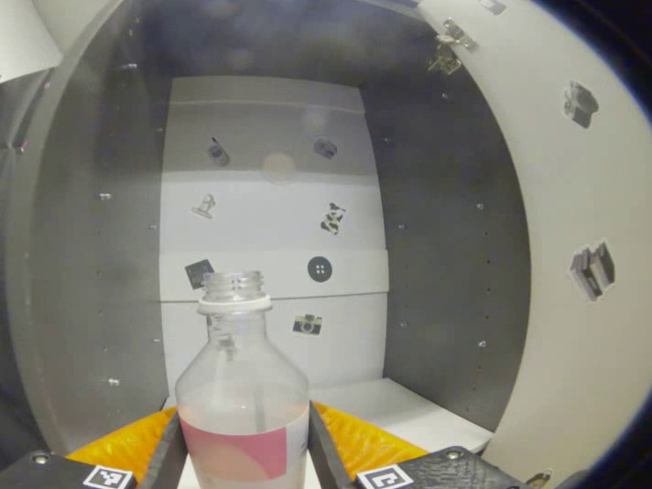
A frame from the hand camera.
Question: Please report the distance between the lens and point [293, 115].
1. 26 cm
2. 50 cm
Answer: 2.

Question: Say which is more distant from the camera: point [281, 48] or point [488, 181].
1. point [281, 48]
2. point [488, 181]
Answer: 1.

Question: I'm trying to figure out if point [495, 277] or point [435, 233] is closer to the camera. Which?
1. point [435, 233]
2. point [495, 277]
Answer: 2.

Question: Is it point [83, 458] or point [144, 50] that's farther from the camera?
1. point [83, 458]
2. point [144, 50]
Answer: 2.

